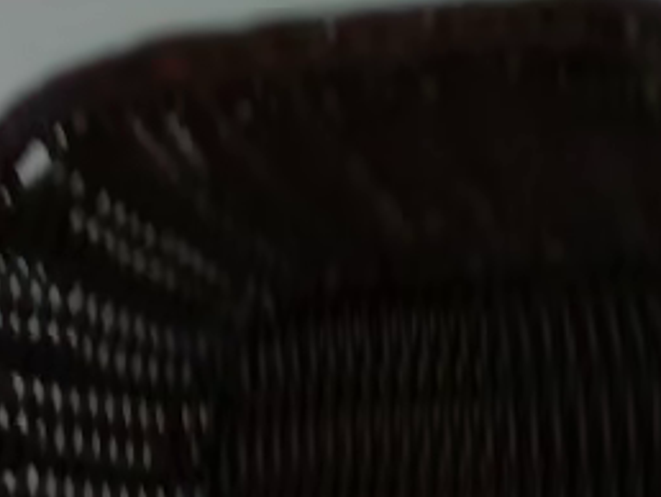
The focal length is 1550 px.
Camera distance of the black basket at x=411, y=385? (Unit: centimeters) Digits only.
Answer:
40
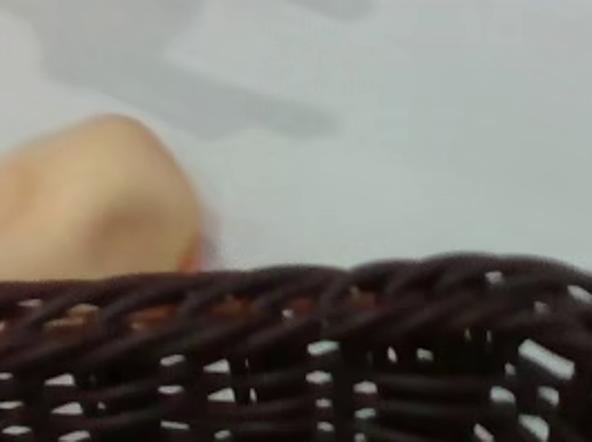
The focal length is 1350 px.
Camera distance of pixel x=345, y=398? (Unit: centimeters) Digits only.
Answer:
22
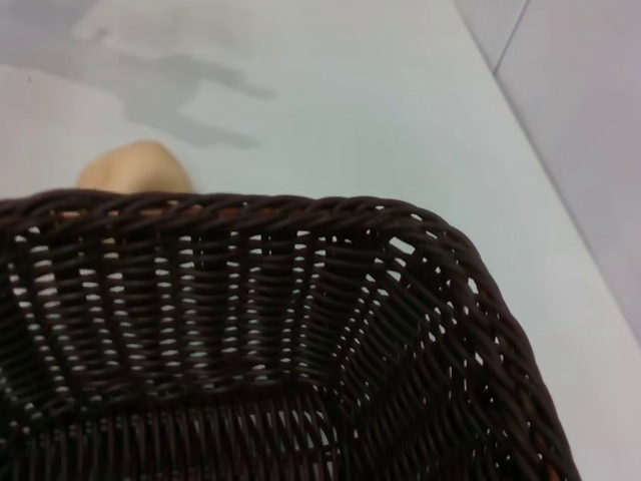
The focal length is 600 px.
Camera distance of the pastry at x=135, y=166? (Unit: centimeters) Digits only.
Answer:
31
